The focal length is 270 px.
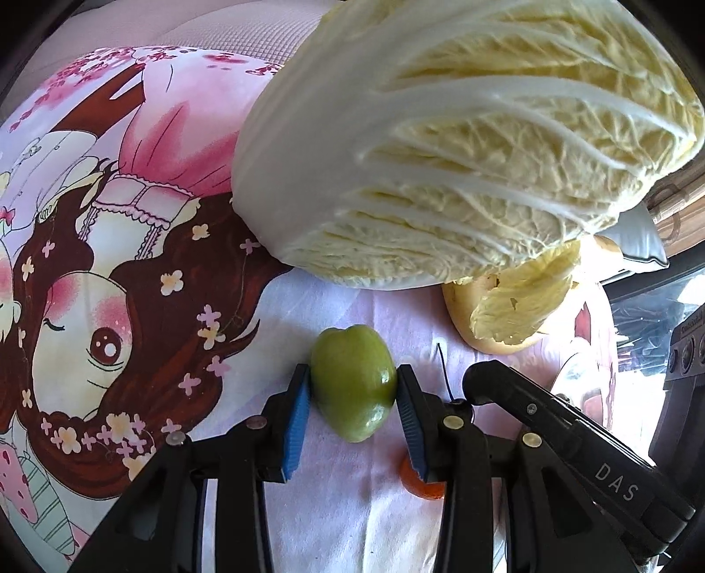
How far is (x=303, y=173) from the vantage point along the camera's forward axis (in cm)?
6.2

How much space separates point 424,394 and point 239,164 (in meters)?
0.109

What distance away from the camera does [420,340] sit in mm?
158

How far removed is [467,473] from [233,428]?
0.234 feet

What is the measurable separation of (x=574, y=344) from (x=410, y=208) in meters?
0.347

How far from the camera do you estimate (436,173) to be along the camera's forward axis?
0.150 feet

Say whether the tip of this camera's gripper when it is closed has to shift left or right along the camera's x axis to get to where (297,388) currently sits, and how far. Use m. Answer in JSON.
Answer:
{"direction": "left", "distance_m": 0.021}

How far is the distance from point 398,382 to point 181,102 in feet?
0.795

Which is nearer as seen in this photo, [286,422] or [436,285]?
[286,422]

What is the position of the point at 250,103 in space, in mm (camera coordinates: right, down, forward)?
(-79, -156, 158)

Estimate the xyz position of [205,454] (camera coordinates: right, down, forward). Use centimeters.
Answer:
(-4.6, 4.7, 6.6)

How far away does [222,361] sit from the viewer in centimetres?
11.5

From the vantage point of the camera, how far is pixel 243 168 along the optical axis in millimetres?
78

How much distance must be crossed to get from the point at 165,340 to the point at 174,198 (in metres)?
0.079

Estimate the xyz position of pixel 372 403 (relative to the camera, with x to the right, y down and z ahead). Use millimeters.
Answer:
(9, 41, 103)

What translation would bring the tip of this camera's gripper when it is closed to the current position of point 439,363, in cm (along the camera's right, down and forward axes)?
(5.6, 0.4, 3.1)

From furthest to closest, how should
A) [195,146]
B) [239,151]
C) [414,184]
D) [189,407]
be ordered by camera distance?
[195,146], [189,407], [239,151], [414,184]

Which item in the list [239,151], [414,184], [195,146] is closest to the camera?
[414,184]

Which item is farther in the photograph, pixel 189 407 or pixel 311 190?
pixel 189 407

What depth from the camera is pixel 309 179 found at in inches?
2.45

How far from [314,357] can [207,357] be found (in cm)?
5.2

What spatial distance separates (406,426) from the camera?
0.096 metres

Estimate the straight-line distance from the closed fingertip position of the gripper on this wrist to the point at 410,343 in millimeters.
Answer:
44

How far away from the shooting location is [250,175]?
3.04 inches

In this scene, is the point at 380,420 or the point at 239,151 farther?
the point at 380,420

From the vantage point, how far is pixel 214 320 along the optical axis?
0.118m

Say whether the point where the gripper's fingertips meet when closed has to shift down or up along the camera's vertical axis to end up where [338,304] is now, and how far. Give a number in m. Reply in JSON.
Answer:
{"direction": "up", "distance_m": 0.034}
